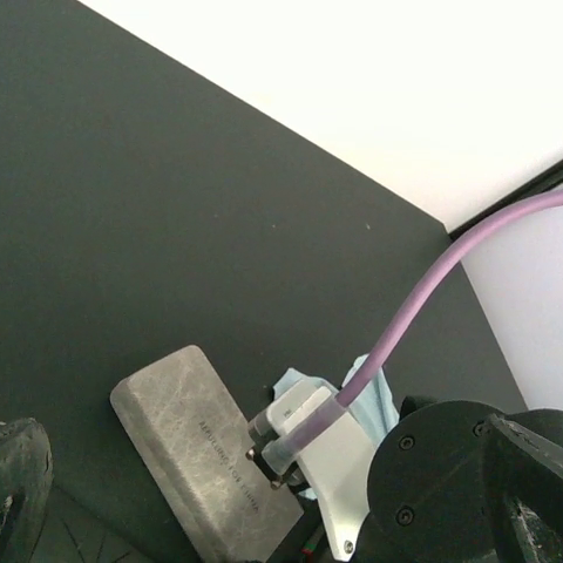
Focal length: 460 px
Could you work out how far sideways the hand needs to shift to line up with the light blue cloth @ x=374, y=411?

right: 4.4 inches

Give the straight-line distance between the grey oblong textured case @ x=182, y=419 and the tool tip.

8.1 inches

How far does the light blue cloth lie from the point of view of this shot?

18.8 inches

